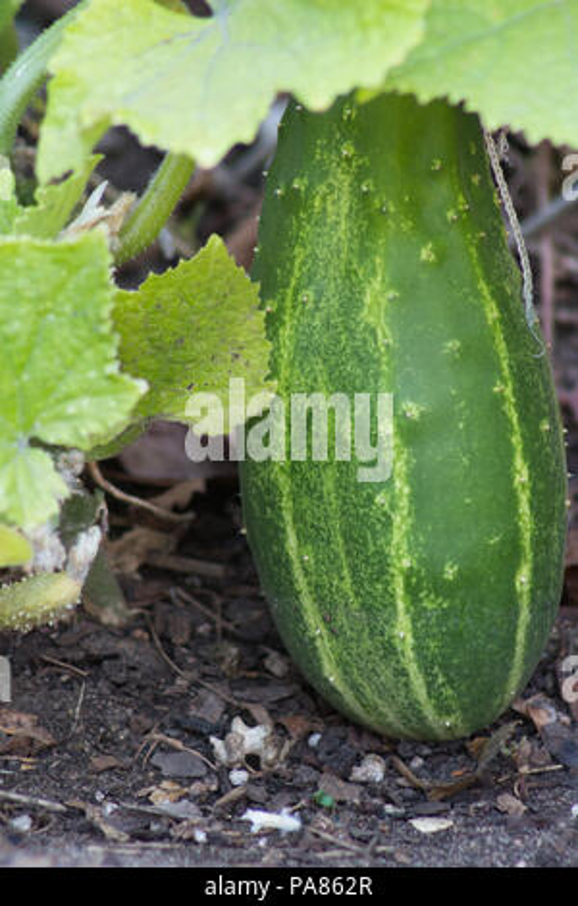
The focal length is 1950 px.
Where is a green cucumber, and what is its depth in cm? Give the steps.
Position in the image: (461, 425)
Opposite edges: (380, 95), (432, 737)
Size in the image = √((432 - 380)² + (737 - 95)²) = 644 px
True size ≈ 14.9 cm
Distance from the camera = focal length × true size / size in the image = 1950 × 14.9 / 644 = 45.1 cm
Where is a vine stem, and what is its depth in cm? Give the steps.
Position in the image: (155, 207)
Opposite edges: (118, 265), (185, 155)
Size in the image = √((185 - 118)² + (265 - 155)²) = 129 px
True size ≈ 3.1 cm
Distance from the camera = focal length × true size / size in the image = 1950 × 3.1 / 129 = 46.9 cm
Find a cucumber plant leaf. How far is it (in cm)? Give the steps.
Position in the image: (193, 334)
Opposite edges: (162, 417), (224, 245)
Size in the image = √((224 - 162)² + (417 - 245)²) = 183 px
True size ≈ 4.1 cm
Distance from the camera = focal length × true size / size in the image = 1950 × 4.1 / 183 = 43.7 cm
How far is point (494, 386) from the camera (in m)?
0.449
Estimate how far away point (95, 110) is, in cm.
38.6
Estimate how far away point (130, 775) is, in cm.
46.8
